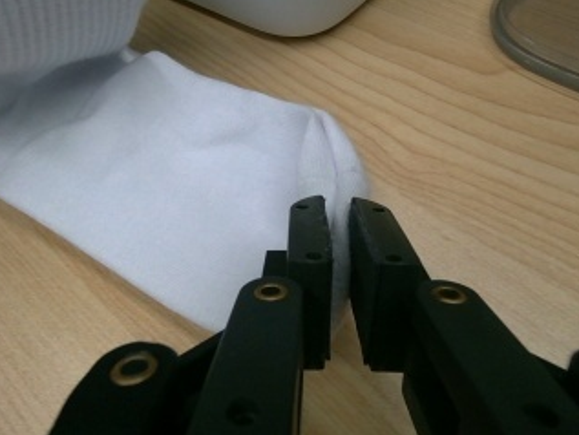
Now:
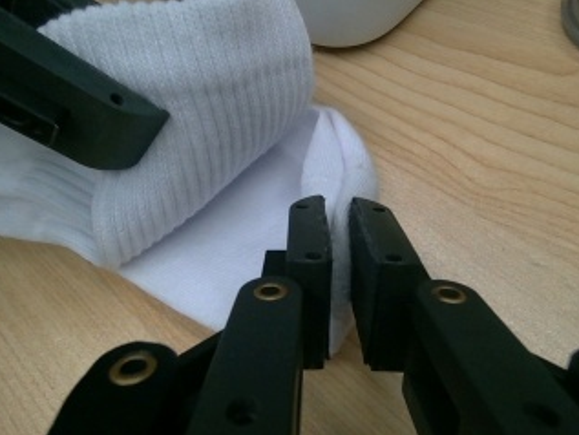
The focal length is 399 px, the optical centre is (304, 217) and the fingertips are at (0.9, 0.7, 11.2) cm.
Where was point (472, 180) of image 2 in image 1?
[398, 163]
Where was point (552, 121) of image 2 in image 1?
[473, 114]
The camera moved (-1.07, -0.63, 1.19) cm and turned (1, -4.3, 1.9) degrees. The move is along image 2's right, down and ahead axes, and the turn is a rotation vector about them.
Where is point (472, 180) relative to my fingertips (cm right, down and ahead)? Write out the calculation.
In image 1: (398, 163)
Lens distortion: small
With the camera's turn undone = (398, 163) rotated by (-1, 4.3, -1.9) degrees = (428, 165)
Disparity in x = 428 - 472 = -44 px
Pixels from centre = 428 - 304 = 124 px
Depth = (focal length * move right - pixels from centre * move ahead) / disparity = (399 * (-1.07) - 124 * 1.19) / (-44) = (-426.93 - 147.56) / (-44) = -574.49 / (-44) = 13.1 cm
Right of the camera = (x - centre x) * depth / focal length = (472 - 304) * 13.1 / 399 = 5.5 cm
Down from the camera = (y - centre y) * depth / focal length = (180 - 217) * 13.1 / 399 = -1.2 cm
Offset = (right, down, depth) - fingertips = (5.5, -1.2, 13.1) - (0.9, 0.7, 11.2) = (4.6, -1.9, 1.9) cm
Is that point where the fingertips would close? no
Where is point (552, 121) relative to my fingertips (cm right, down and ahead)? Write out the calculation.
In image 1: (473, 114)
Lens distortion: small
With the camera's turn undone = (473, 114) rotated by (-1, 4.3, -1.9) degrees = (505, 112)
Disparity in x = 505 - 552 = -47 px
Pixels from centre = 505 - 304 = 201 px
Depth = (focal length * move right - pixels from centre * move ahead) / disparity = (399 * (-1.07) - 201 * 1.19) / (-47) = (-426.93 - 239.19) / (-47) = -666.12 / (-47) = 14.2 cm
Right of the camera = (x - centre x) * depth / focal length = (552 - 304) * 14.2 / 399 = 8.8 cm
Down from the camera = (y - centre y) * depth / focal length = (121 - 217) * 14.2 / 399 = -3.4 cm
Offset = (right, down, depth) - fingertips = (8.8, -3.4, 14.2) - (0.9, 0.7, 11.2) = (7.9, -4.1, 3.0) cm
Is that point where the fingertips would close? no
